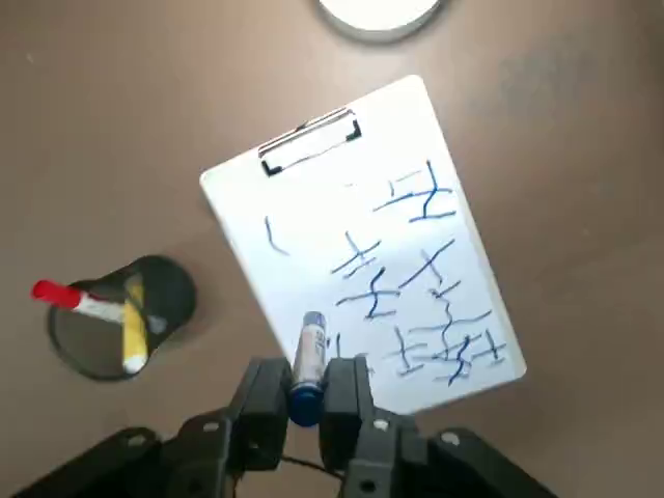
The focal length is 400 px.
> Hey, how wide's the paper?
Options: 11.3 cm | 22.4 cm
22.4 cm
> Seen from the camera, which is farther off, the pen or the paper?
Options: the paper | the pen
the paper
